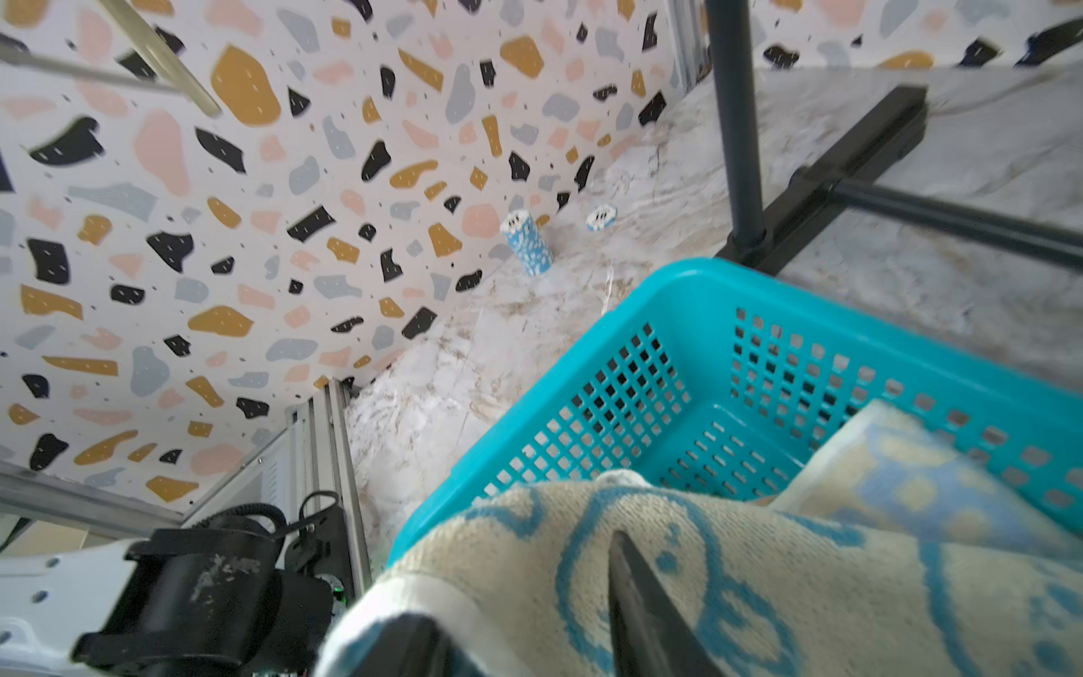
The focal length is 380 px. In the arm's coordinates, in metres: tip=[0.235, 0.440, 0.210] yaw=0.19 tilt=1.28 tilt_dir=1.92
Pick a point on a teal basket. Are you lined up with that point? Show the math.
Teal basket: pixel (712, 382)
Spot straight below the gripper: (684, 656)
Gap right in the picture ≈ 0.061 m
Gap up in the picture ≈ 0.138 m
Picture right, in the arm's axes = (cos(yaw), sin(yaw)) = (cos(0.19), sin(0.19)) = (0.982, 0.189)
Picture up, in the arm's axes = (-sin(yaw), cos(yaw)) = (-0.189, 0.982)
Move = gap right × picture right + gap up × picture up = 0.061 × (0.982, 0.189) + 0.138 × (-0.189, 0.982) = (0.034, 0.147) m
Target = tip + move = (0.235, 0.440) + (0.034, 0.147) = (0.269, 0.587) m
Distance to move = √(0.034² + 0.147²) = 0.151 m
Lined up (within 0.02 m)? 0.151 ≥ 0.02, so no
